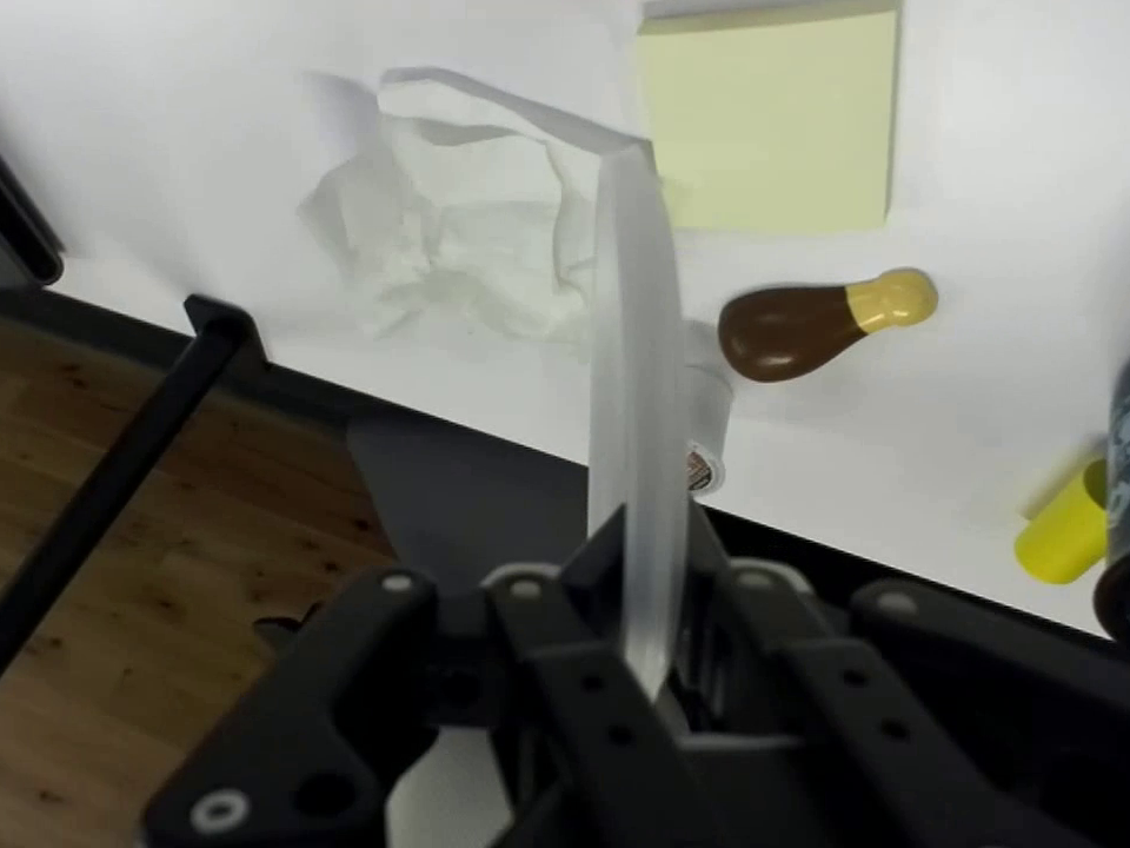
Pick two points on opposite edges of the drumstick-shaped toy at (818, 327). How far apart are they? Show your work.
Actual span ≈ 8.2 cm
Edges: (718, 343), (933, 311)
Span in pixels = √((933 - 718)² + (343 - 311)²) = 217 px
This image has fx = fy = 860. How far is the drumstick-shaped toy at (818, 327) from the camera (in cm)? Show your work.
Depth = focal length · actual span / span in pixels = 860 · 8.2 / 217 = 32.5 cm
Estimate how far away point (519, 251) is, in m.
0.370
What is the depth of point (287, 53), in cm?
34.8
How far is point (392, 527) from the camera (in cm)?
126.3
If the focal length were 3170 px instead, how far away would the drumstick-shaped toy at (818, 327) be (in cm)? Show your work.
Depth = focal length · actual span / span in pixels = 3170 · 8.2 / 217 = 119.8 cm
